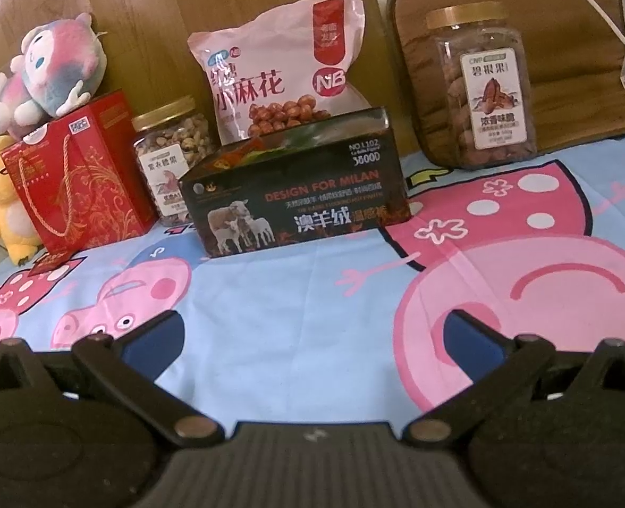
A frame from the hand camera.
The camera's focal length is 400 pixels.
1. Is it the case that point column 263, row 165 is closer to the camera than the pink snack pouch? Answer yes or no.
Yes
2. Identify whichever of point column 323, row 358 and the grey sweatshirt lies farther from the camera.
I can't tell, because I don't see any grey sweatshirt.
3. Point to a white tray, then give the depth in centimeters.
No white tray in view, so I can't say.
